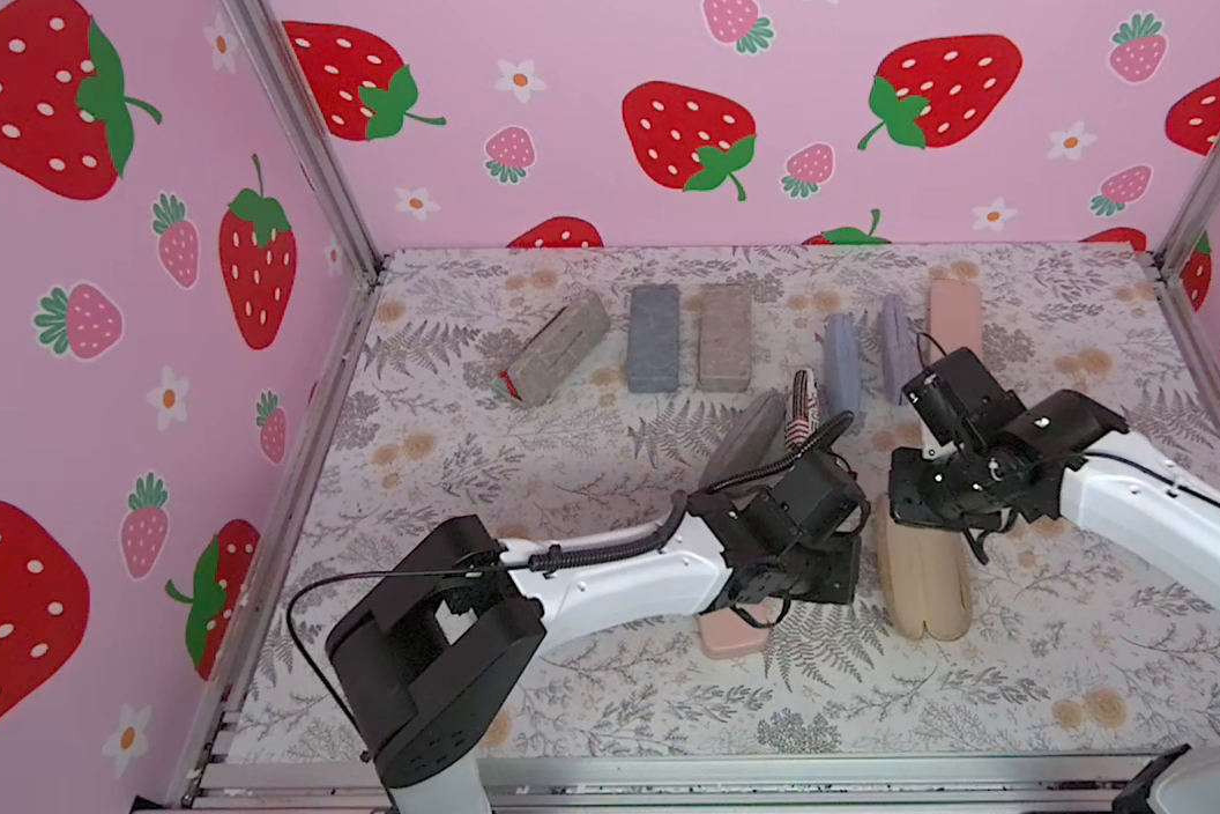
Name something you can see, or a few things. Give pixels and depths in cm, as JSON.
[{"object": "grey case mint interior", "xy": [723, 341], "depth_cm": 110.5}]
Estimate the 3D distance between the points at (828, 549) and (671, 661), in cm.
22.4
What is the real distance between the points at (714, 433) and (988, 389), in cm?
45.5
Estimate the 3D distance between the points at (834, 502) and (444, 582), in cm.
32.2
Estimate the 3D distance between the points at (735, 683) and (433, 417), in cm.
49.8
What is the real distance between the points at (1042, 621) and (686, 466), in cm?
43.0
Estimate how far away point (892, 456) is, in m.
0.77
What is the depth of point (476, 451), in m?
1.03
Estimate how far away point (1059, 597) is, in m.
0.92
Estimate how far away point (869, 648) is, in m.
0.88
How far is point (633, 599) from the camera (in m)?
0.55
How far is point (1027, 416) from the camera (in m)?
0.61
